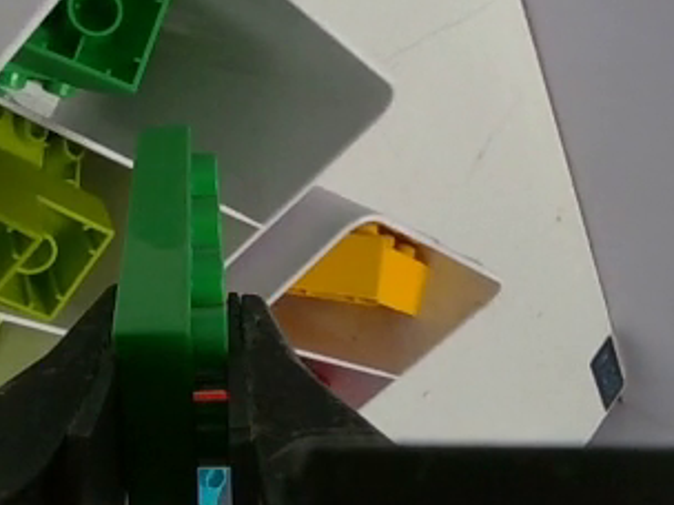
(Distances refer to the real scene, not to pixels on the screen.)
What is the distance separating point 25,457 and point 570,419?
30.87 inches

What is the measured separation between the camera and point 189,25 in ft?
0.827

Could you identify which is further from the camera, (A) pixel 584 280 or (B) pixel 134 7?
(A) pixel 584 280

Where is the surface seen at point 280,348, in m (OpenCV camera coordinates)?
(-0.008, 0.012, 0.113)

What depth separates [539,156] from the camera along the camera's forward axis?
577 millimetres

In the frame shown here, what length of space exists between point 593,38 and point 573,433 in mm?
451

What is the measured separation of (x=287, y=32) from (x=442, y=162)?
299 millimetres

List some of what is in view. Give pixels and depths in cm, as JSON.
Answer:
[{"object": "dark green lego", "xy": [167, 258], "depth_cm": 12.6}, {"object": "green brick", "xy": [98, 25], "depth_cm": 20.2}, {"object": "orange brick", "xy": [371, 271], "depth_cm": 26.5}]

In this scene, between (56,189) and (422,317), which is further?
(422,317)

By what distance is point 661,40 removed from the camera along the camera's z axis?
1.496 feet

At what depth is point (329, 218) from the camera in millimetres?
236

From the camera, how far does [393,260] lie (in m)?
0.302

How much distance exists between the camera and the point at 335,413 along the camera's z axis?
9.3 centimetres

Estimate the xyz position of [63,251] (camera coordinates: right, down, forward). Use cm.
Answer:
(-7.2, 0.0, 22.3)

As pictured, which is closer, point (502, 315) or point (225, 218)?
point (225, 218)

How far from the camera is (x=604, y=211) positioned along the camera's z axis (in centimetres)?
63.5

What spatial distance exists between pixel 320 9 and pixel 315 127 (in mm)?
166

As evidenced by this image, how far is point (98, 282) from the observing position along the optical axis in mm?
254
